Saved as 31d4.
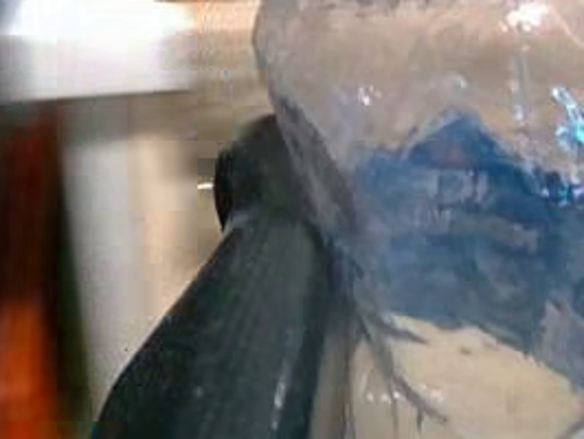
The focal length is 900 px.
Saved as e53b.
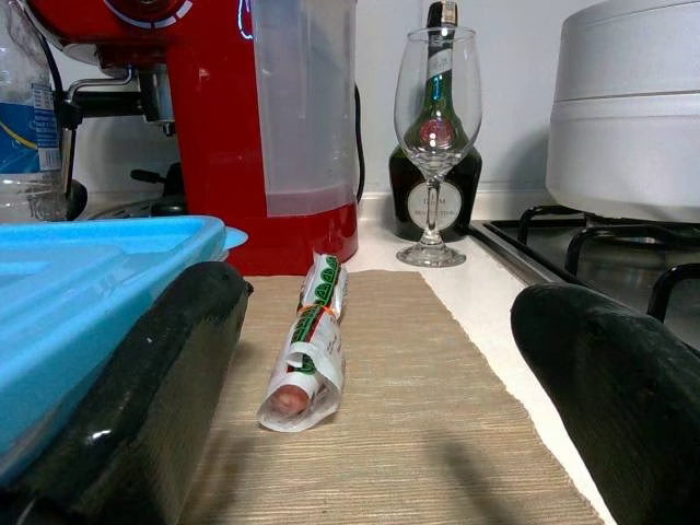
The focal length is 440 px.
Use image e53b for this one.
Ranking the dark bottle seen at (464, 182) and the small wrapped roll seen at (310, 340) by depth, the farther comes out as the dark bottle.
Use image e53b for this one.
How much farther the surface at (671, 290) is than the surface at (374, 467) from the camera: 3.5 in.
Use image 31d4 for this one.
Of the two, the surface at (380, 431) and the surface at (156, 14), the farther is the surface at (156, 14).
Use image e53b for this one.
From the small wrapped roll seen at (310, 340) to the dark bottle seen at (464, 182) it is 12.3 in.
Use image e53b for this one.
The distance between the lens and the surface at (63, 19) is 12.3 in.
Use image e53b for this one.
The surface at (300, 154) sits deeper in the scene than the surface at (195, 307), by 10.8 in.
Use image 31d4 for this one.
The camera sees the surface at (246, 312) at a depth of 2.7 in.
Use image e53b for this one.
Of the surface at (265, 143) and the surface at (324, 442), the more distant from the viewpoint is the surface at (265, 143).
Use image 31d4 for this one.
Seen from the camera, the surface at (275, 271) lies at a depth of 2.9 in.
